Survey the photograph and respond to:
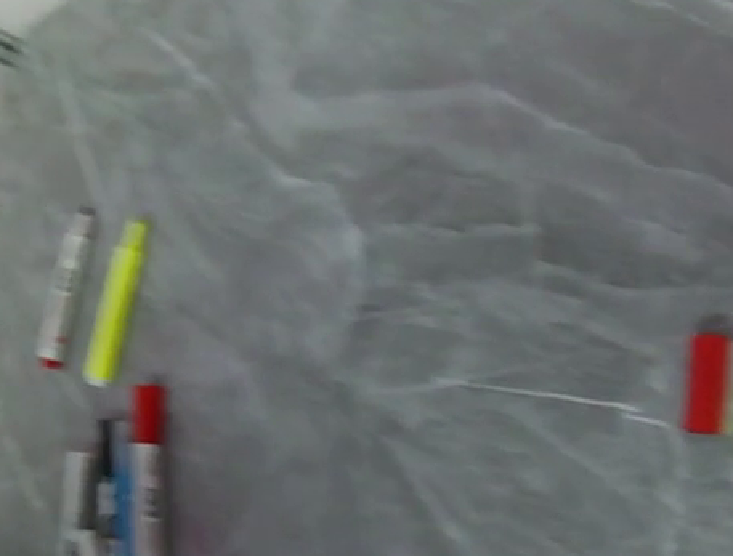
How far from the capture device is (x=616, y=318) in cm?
27.6

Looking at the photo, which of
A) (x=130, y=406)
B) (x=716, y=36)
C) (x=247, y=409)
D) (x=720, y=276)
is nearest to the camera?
(x=720, y=276)

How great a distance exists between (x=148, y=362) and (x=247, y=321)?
0.091m

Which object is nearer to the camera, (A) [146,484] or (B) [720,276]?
(B) [720,276]

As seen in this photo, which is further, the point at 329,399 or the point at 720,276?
the point at 329,399

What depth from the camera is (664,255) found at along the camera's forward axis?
10.64 inches

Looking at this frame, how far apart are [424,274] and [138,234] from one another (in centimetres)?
23.1

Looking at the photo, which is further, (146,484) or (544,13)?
(146,484)

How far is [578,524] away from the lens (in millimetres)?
261

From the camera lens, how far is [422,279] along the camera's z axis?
33.4 centimetres

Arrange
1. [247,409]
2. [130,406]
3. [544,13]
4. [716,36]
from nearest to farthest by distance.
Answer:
[716,36]
[544,13]
[247,409]
[130,406]

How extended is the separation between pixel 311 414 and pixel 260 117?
197 mm

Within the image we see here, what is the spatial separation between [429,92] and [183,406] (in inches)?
9.30

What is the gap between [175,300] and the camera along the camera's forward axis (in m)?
0.432

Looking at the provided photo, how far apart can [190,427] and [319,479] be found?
10.3 centimetres

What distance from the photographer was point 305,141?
1.320 feet

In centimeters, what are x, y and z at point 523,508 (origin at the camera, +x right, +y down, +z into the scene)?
(6.9, 9.9, 27.6)

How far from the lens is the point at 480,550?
0.281 m

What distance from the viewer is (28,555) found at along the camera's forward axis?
1.534ft

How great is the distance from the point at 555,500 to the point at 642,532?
1.63 inches

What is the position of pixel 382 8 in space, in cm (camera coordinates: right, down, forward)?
(1.1, -16.7, 39.7)

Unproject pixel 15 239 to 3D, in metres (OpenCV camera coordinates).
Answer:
(-0.338, -0.041, 0.591)

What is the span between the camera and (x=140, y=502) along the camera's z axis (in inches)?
15.15
